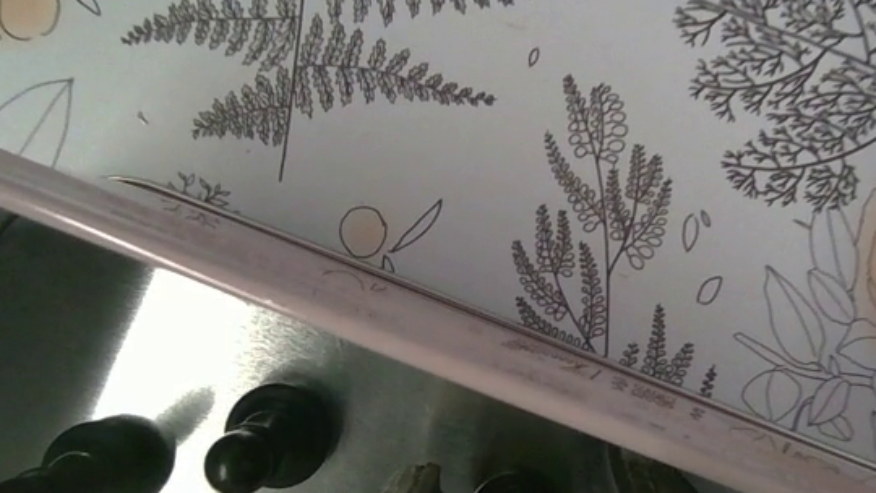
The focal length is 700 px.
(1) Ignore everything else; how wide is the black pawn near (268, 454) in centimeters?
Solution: 1.5 centimetres
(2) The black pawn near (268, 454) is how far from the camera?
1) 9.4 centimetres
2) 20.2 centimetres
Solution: 1) 9.4 centimetres
